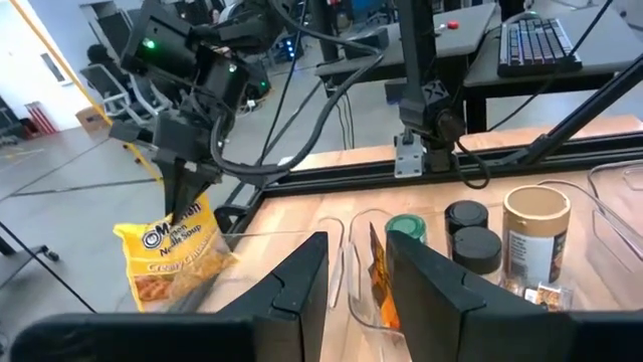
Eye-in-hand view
the green-lidded jar separation from fingertips = 263 millimeters
the packet at column 177, row 255 sideways correction = 189 millimeters left
the packet at column 177, row 255 ahead of fingertips along the gripper's pointing direction = 242 millimeters
the packet at column 177, row 255 up/down offset (gripper frame) = 160 millimeters down
